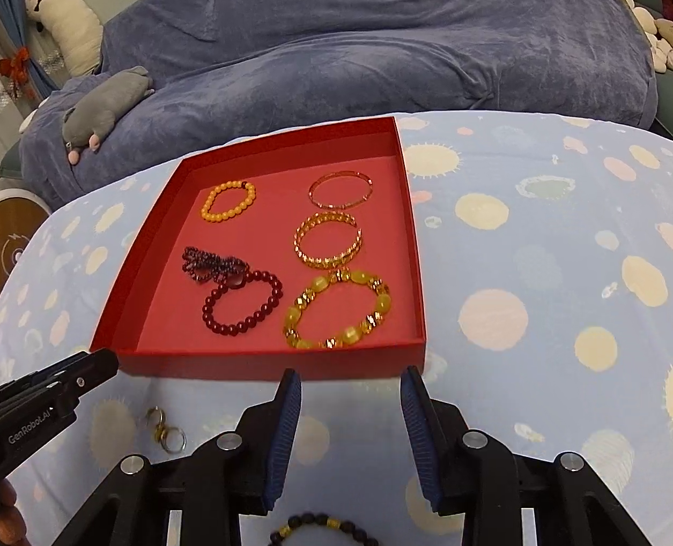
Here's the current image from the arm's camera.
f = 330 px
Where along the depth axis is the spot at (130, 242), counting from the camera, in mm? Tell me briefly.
The depth of the spot at (130, 242) is 353 millimeters.

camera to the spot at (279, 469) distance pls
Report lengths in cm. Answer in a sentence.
The camera is separated from the spot at (279, 469) by 7.8 centimeters.

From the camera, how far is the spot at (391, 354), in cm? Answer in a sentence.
The z-distance from the camera to the spot at (391, 354) is 16.3 centimeters.

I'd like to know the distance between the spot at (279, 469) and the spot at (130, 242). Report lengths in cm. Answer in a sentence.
In the real scene, the spot at (279, 469) and the spot at (130, 242) are separated by 37.6 centimeters, point to point.

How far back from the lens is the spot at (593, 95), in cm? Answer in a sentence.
The spot at (593, 95) lies at roughly 60.8 centimeters from the camera.

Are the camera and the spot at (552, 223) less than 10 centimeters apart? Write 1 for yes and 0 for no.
0

